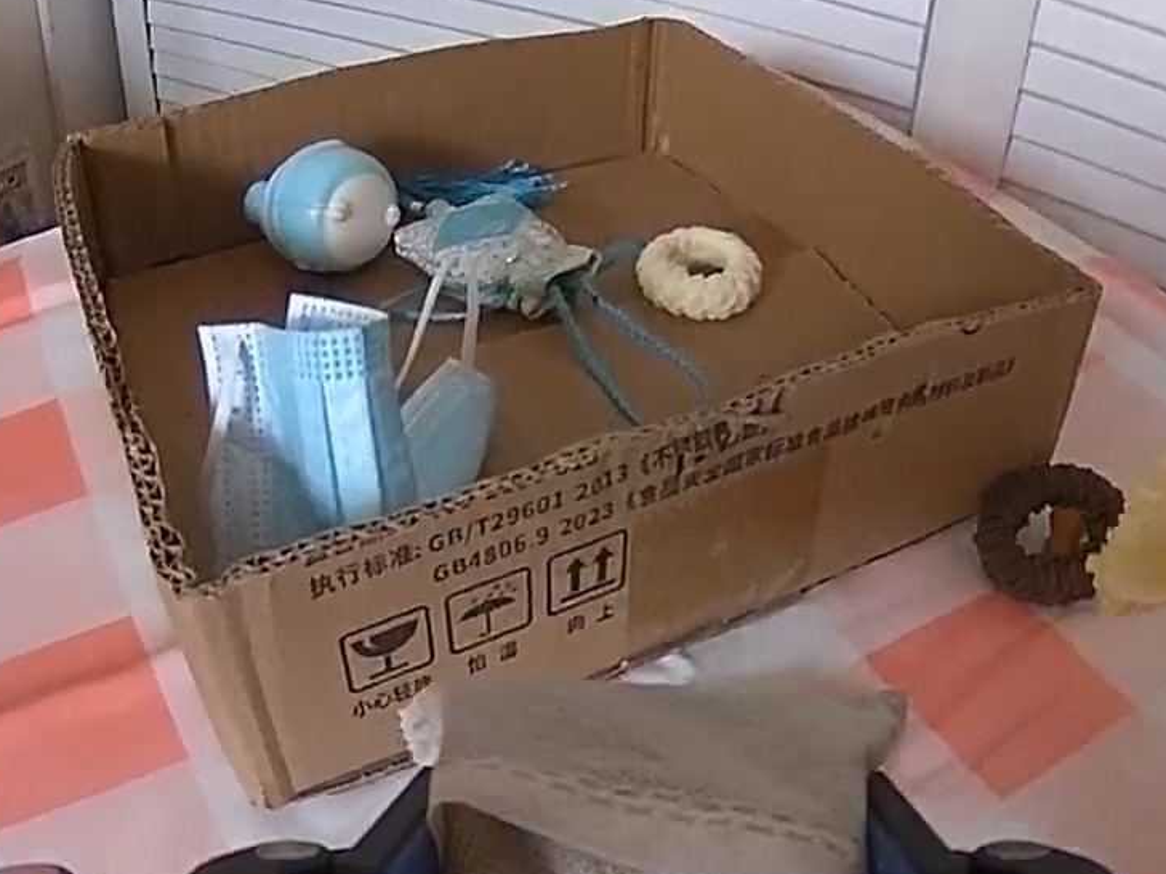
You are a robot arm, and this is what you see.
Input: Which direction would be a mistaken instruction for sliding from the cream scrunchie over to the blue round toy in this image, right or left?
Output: Right
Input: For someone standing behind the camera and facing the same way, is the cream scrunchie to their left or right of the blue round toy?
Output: Right
